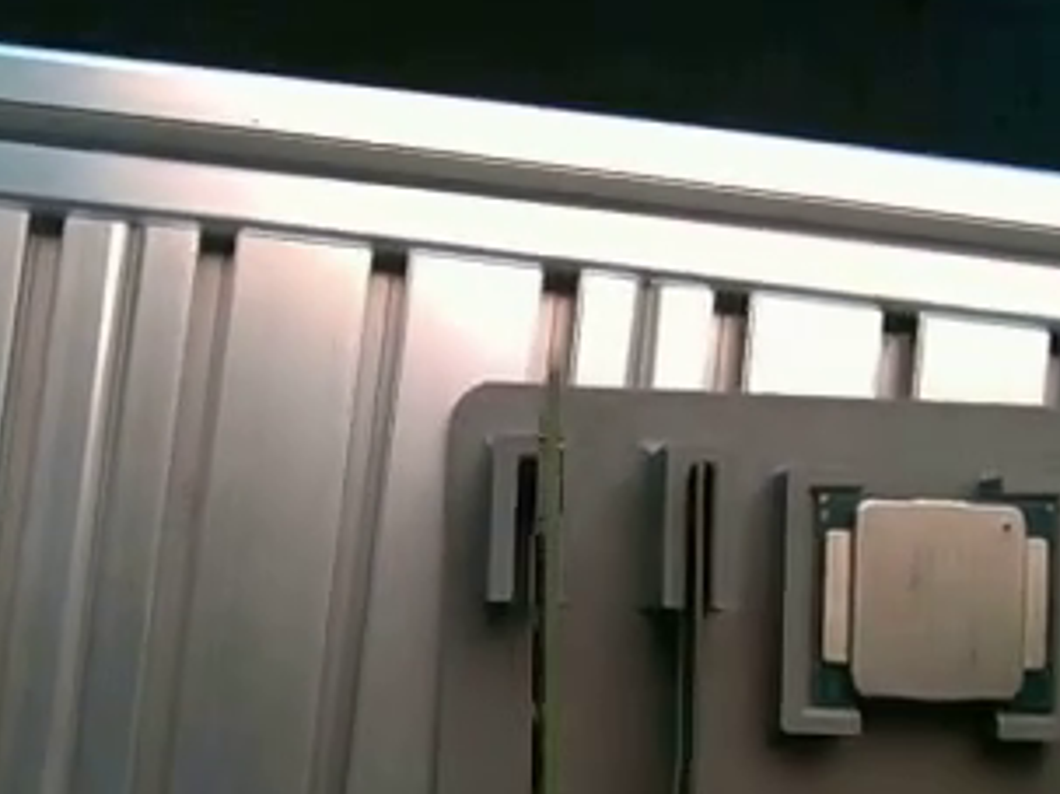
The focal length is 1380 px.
Input: How wide do my fingers need to spread to hold the square silver processor chip at (939,589)?
Options: 14.8 centimetres | 4.2 centimetres | 7.9 centimetres
Output: 4.2 centimetres
Input: What distance separates the square silver processor chip at (939,589) from the camera?
Options: 65.5 centimetres | 29.5 centimetres | 97.7 centimetres | 44.0 centimetres
Output: 29.5 centimetres
